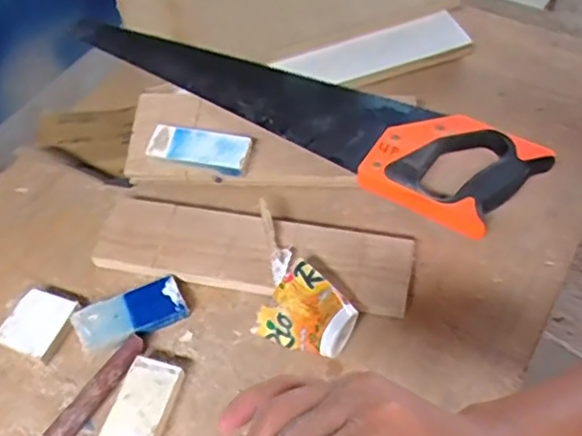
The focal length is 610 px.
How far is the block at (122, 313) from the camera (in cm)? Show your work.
Edges: (77, 335), (182, 295)
Actual span ≈ 9.6 cm
Span in the image = sqrt((182 - 77)^2 + (335 - 295)^2) = 112 px
Distance from the camera = focal length * actual span / span in the image = 610 * 9.6 / 112 = 52.3 cm
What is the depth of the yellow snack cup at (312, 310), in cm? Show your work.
Edges: (273, 276), (358, 313)
Actual span ≈ 7.5 cm
Span in the image = sqrt((358 - 273)^2 + (313 - 276)^2) = 93 px
Distance from the camera = focal length * actual span / span in the image = 610 * 7.5 / 93 = 49.2 cm
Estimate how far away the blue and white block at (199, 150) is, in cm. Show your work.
Edges: (149, 141), (247, 157)
Actual span ≈ 9.5 cm
Span in the image = sqrt((247 - 149)^2 + (157 - 141)^2) = 99 px
Distance from the camera = focal length * actual span / span in the image = 610 * 9.5 / 99 = 58.5 cm
